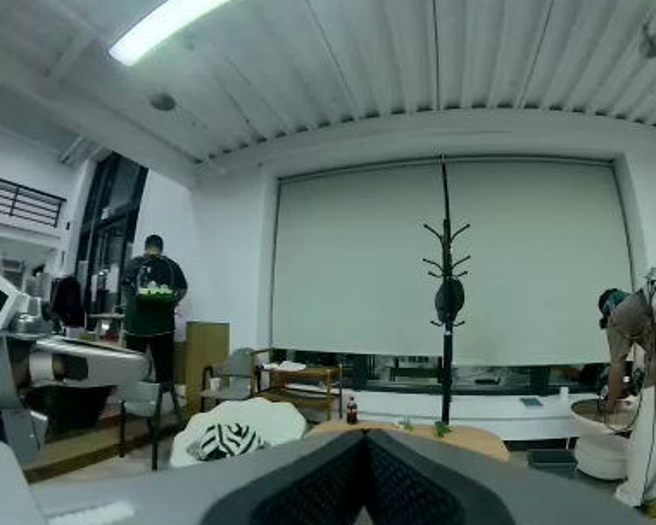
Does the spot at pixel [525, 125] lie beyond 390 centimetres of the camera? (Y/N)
N
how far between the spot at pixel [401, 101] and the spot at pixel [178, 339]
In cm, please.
My estimate is 328.9 centimetres.
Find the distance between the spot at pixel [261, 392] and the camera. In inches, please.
76.7 inches from the camera.
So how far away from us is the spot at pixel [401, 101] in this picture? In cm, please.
208.2 centimetres, roughly.
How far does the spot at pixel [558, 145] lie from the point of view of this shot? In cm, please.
Roughly 172.3 centimetres.
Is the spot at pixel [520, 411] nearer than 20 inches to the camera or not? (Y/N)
N
